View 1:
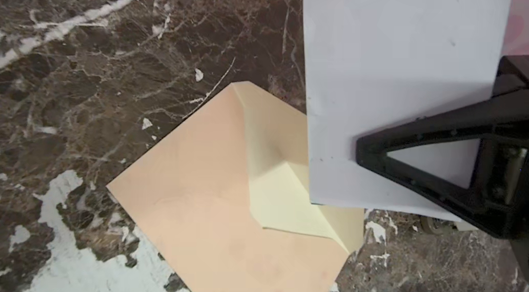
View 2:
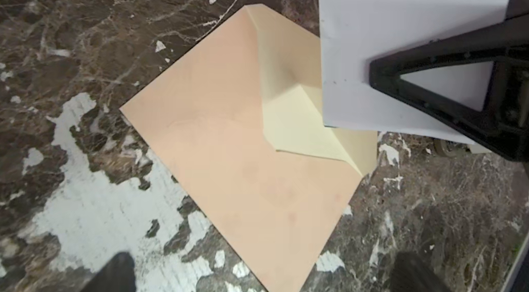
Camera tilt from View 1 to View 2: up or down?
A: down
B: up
A

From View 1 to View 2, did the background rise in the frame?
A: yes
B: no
A

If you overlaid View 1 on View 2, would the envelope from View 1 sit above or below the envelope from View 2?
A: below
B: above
A

